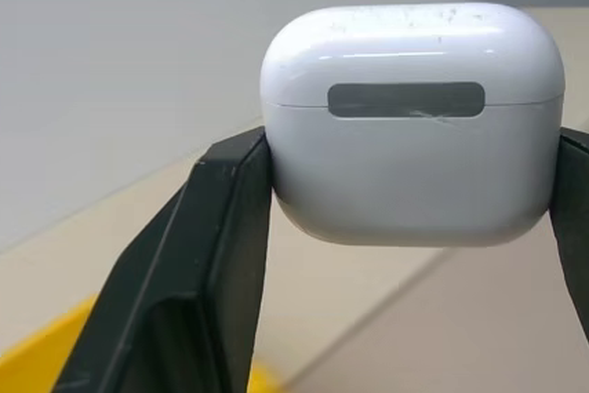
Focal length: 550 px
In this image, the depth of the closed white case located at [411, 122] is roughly 9 cm.
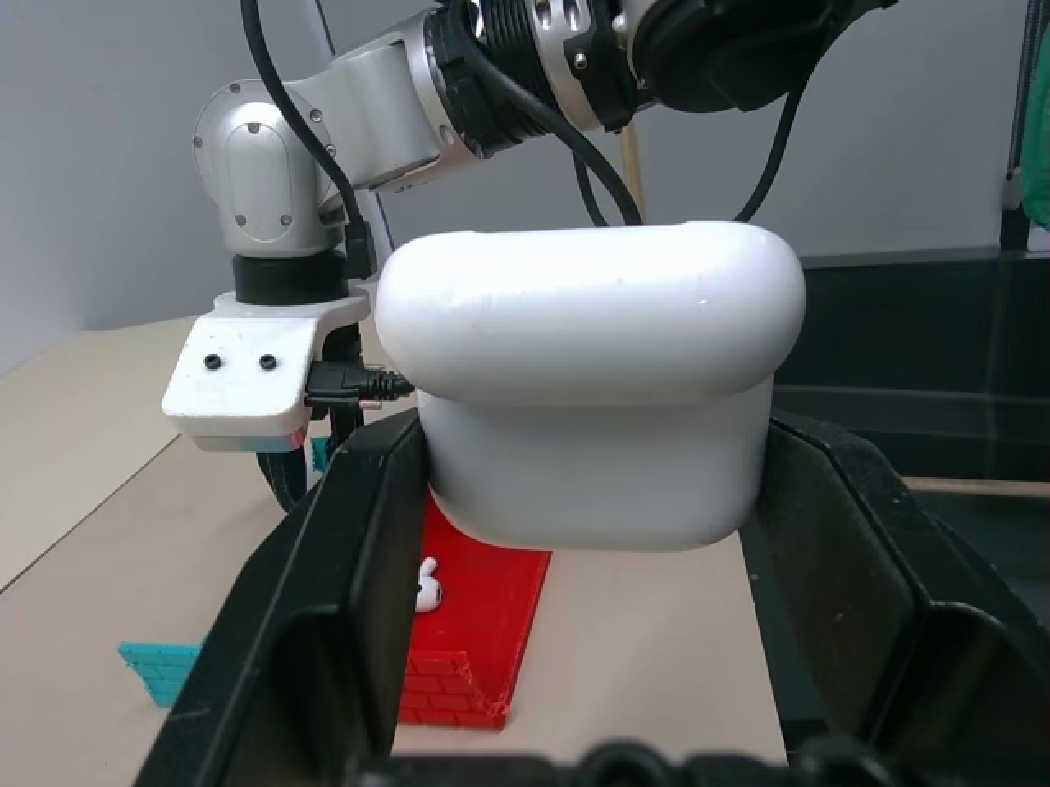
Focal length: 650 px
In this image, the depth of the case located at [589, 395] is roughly 8 cm.
